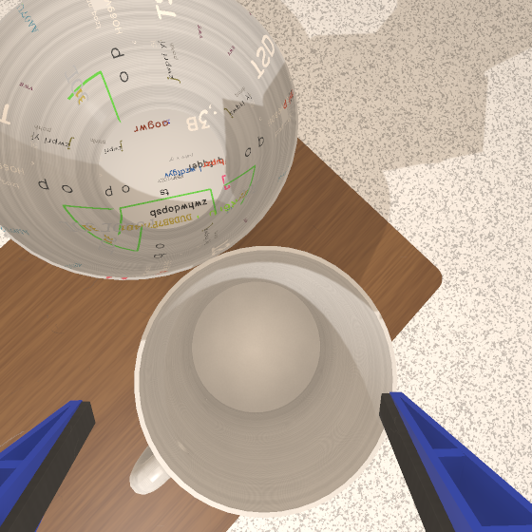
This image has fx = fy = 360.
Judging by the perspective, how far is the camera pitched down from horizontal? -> 82 degrees
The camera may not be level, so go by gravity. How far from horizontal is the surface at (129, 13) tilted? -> 63 degrees
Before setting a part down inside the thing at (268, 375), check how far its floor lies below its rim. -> 0.101 m
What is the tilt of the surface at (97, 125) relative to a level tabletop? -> 49 degrees
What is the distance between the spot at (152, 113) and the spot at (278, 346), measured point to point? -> 0.166 m
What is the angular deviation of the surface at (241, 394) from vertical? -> 90 degrees
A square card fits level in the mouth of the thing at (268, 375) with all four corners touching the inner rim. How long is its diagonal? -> 0.082 m
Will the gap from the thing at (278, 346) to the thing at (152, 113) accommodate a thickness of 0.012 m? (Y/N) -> N
